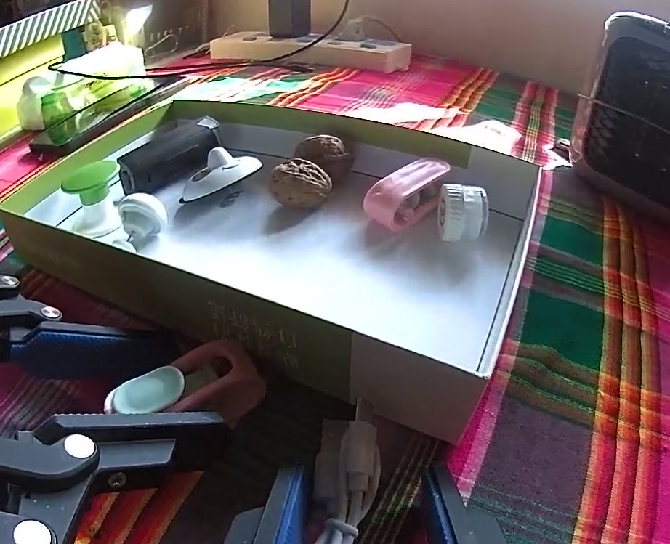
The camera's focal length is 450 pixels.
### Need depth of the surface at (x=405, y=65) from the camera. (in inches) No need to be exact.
It's about 19 inches away.

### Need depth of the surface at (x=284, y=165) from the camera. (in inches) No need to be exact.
It's about 8 inches away.

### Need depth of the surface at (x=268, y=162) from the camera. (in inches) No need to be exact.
It's about 11 inches away.

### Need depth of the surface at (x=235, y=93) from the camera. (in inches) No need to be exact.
It's about 16 inches away.

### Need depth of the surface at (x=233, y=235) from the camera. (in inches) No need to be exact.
It's about 8 inches away.

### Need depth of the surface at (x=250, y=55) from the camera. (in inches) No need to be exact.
It's about 20 inches away.

